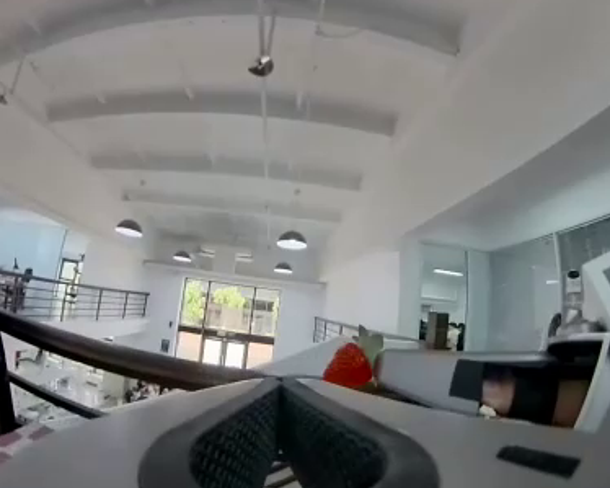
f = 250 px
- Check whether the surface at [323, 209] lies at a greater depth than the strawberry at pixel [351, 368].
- yes
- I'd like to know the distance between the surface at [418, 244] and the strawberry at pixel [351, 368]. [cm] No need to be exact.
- 350 cm
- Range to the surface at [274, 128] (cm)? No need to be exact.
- 324 cm
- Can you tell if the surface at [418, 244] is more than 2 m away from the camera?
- yes
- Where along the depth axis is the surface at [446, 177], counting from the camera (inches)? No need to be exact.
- 84 in
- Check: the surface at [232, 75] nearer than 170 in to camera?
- yes
